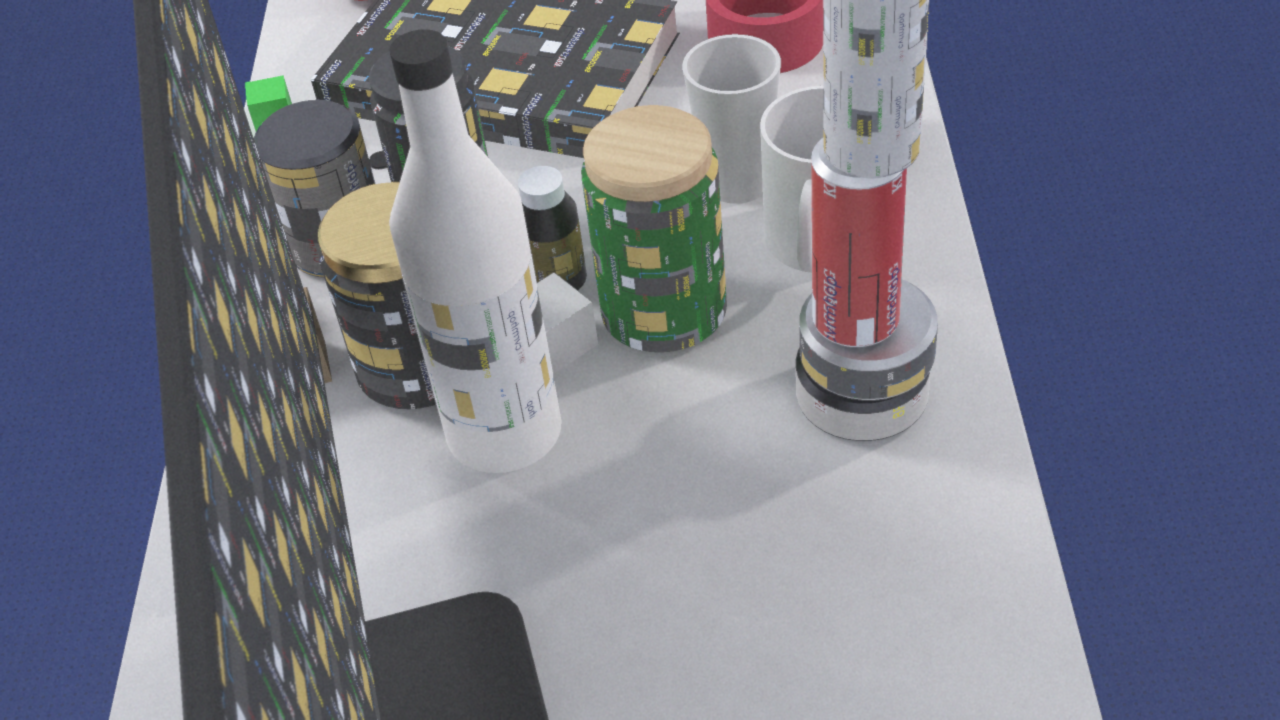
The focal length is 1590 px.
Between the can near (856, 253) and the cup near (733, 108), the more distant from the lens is the cup.
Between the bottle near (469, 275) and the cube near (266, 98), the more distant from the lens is the cube.
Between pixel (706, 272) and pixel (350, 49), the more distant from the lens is pixel (350, 49).
